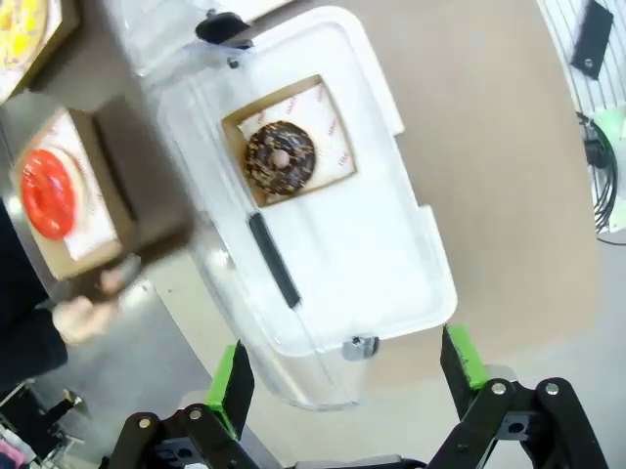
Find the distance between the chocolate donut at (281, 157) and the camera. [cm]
roughly 42.6cm
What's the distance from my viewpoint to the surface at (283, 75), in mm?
roughly 396mm
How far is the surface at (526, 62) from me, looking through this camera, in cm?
roughly 36.9cm
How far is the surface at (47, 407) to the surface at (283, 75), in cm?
roughly 409.3cm
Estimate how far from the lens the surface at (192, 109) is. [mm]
roughly 421mm
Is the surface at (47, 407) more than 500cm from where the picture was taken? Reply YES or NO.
NO
